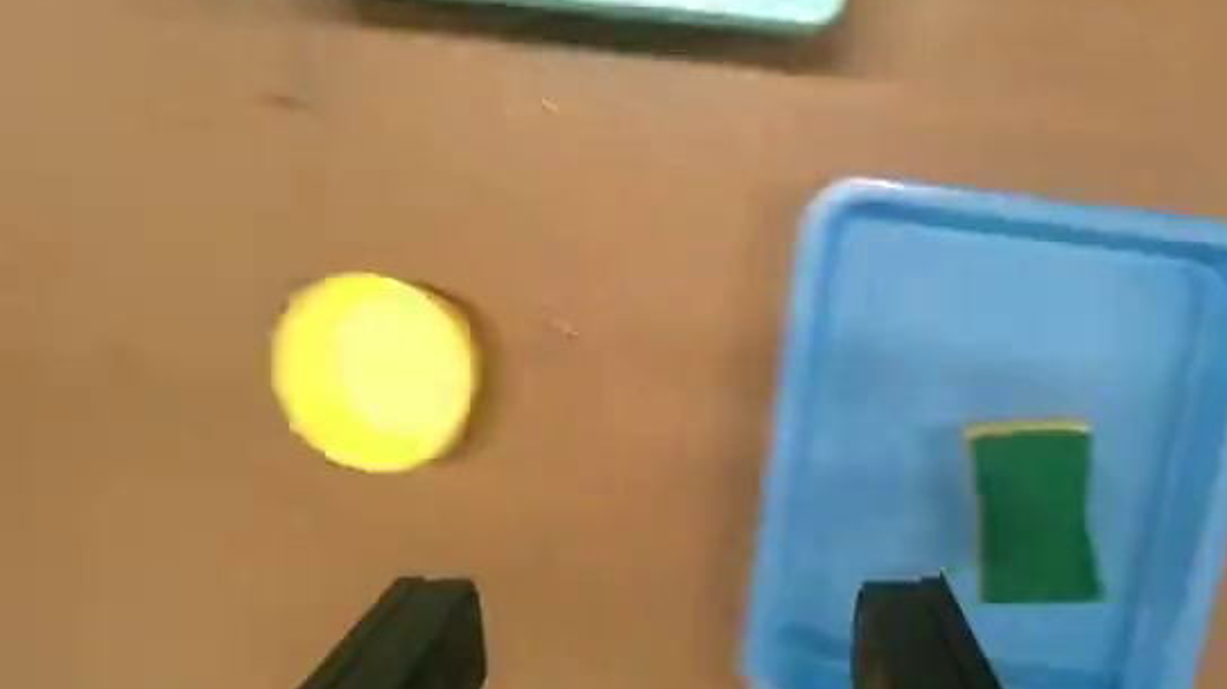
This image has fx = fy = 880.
[INFO] the sponge seen at 1031,466 breadth: 6.1 cm
[INFO] the sponge seen at 1031,466 long side: 10.6 cm
[INFO] depth to the sponge seen at 1031,466: 50.3 cm
